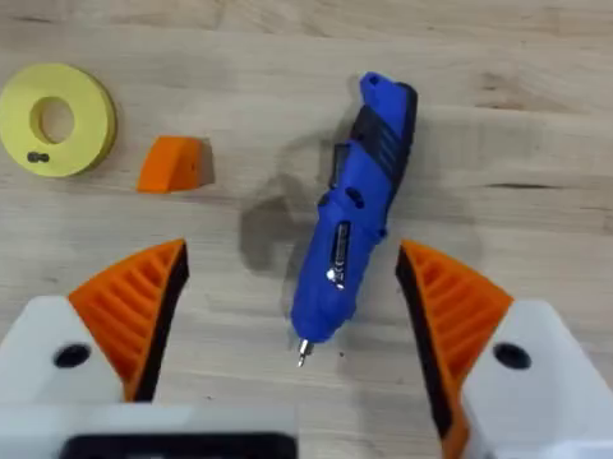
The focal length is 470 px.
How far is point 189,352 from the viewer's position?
398 mm

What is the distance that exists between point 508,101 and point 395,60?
0.308 feet

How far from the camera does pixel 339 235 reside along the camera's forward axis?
34.2cm

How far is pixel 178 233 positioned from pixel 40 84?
0.158 metres

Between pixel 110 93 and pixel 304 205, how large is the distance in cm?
18.2

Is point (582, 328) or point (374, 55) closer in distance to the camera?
point (374, 55)

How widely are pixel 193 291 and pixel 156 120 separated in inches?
5.70

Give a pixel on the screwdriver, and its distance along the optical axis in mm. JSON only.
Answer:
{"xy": [356, 260], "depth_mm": 346}

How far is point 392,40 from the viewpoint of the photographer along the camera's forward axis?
1.196ft

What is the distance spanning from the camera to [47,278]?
0.388m

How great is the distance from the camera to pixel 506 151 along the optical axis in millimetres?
377

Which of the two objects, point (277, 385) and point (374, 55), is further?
point (277, 385)

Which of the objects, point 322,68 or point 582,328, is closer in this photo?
point 322,68

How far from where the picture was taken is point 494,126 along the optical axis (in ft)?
1.227

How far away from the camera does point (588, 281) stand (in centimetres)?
39.1

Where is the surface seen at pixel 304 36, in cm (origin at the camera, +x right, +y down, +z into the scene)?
(-0.2, -15.1, 36.3)

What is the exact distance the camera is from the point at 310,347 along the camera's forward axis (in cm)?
38.0

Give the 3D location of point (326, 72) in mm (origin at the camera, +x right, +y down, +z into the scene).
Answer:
(15, -124, 367)
